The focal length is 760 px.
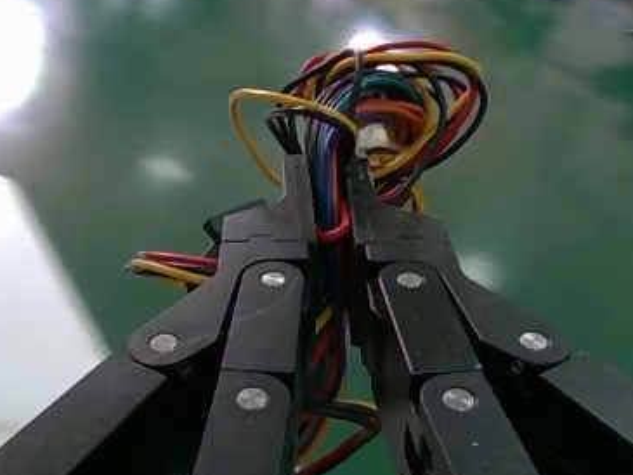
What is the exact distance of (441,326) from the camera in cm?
10.6

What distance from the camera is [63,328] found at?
3.150ft

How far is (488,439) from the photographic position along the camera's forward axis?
0.283ft

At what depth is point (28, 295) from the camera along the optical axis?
99.0 centimetres
